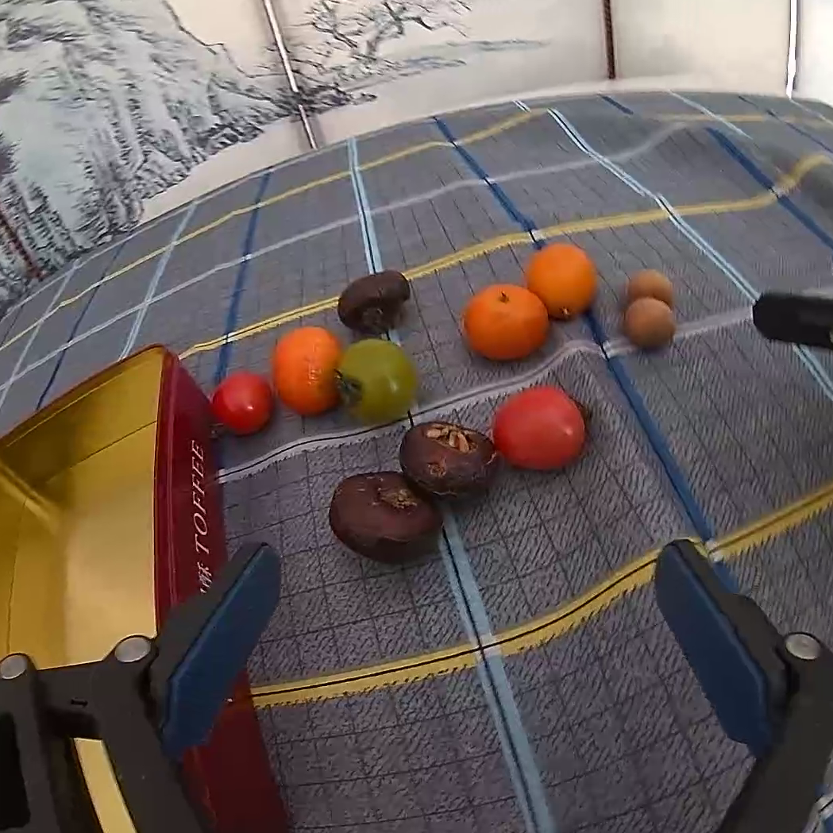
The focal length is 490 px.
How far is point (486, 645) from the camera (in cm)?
15.3
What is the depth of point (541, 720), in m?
0.133
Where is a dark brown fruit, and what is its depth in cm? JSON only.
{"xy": [381, 519], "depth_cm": 16.3}
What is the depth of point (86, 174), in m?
0.477
